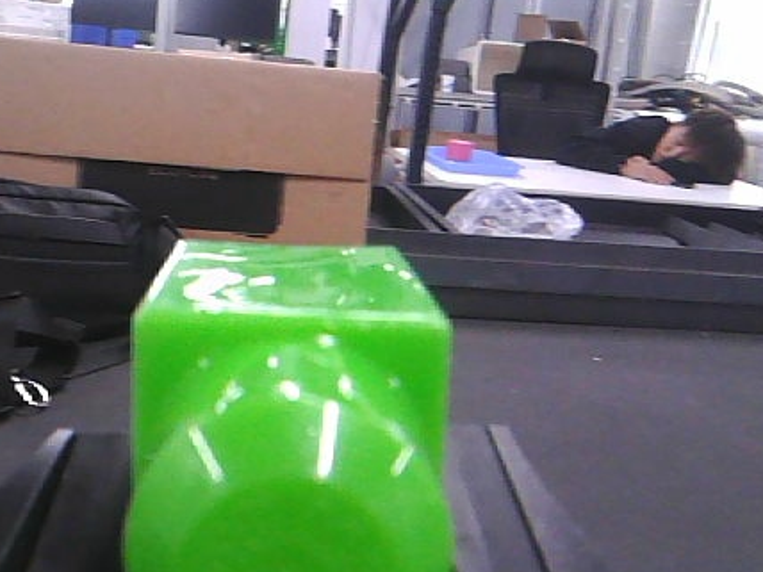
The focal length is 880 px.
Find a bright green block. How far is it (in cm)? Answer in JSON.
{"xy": [291, 546], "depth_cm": 7.5}
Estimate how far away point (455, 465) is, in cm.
9.7
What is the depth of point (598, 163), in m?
2.670
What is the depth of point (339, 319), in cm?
9.0
